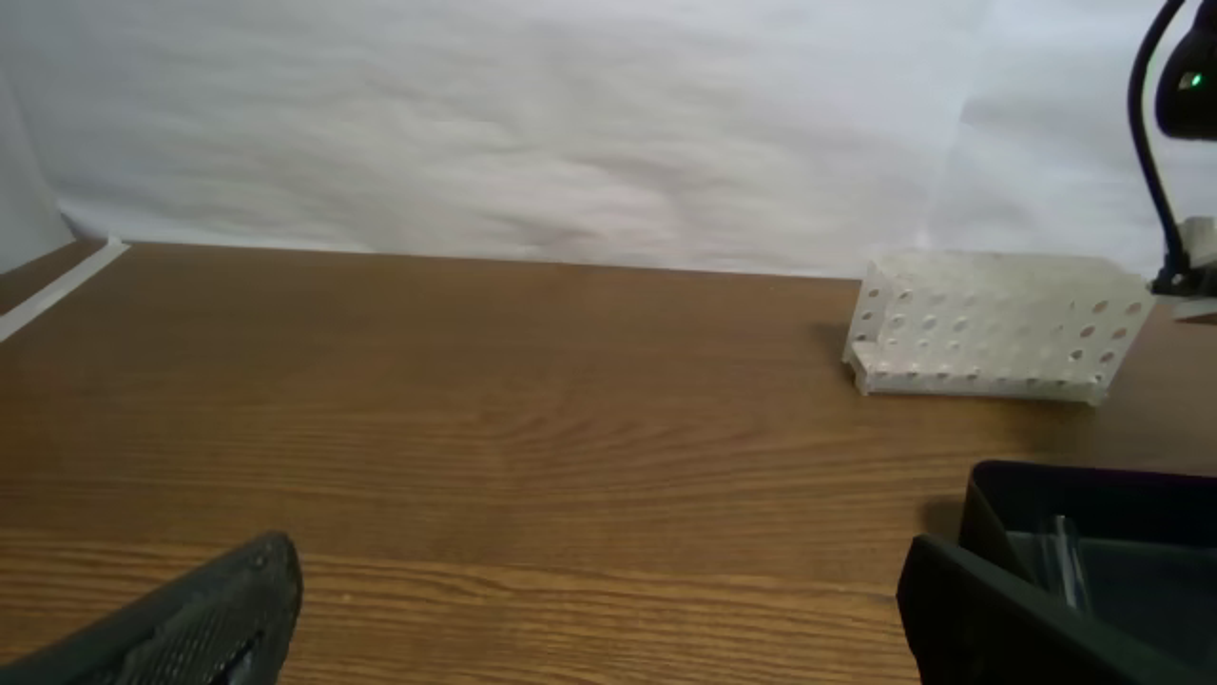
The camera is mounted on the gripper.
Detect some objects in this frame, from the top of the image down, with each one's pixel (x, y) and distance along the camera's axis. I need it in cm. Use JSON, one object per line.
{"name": "white perforated rack", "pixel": [959, 324], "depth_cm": 43.5}
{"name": "clear plastic tube", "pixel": [1062, 569], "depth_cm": 31.0}
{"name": "black plastic bin", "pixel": [1054, 575], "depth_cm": 31.0}

